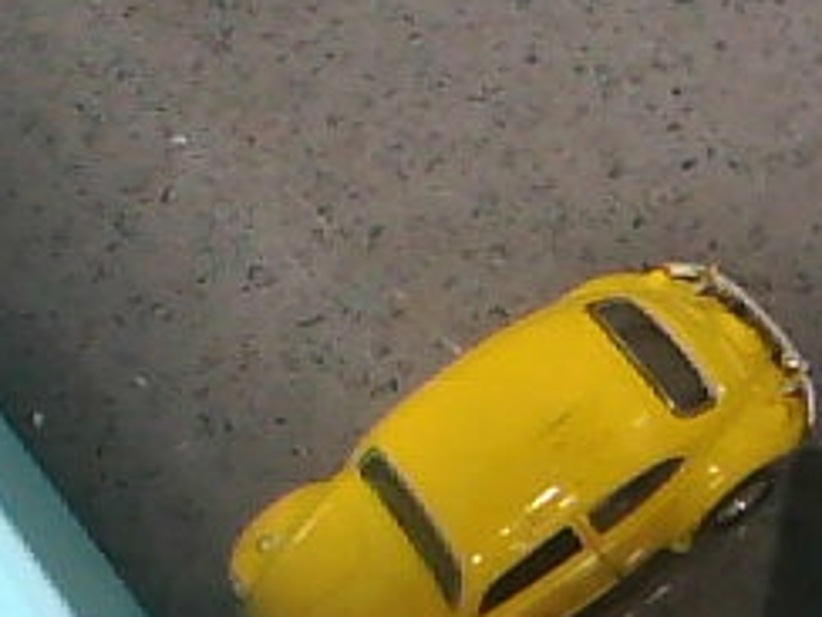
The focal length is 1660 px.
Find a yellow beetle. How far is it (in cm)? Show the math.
Position in the image: (621, 423)
Edges: (431, 378), (592, 599)
Size in pixels = sqrt((592 - 431)^2 + (599 - 378)^2) = 273 px
True size ≈ 4.5 cm
Distance from the camera = focal length * true size / size in pixels = 1660 * 4.5 / 273 = 27.4 cm
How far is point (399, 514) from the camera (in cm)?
27.6
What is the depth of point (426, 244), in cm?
33.2
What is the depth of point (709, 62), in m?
0.334
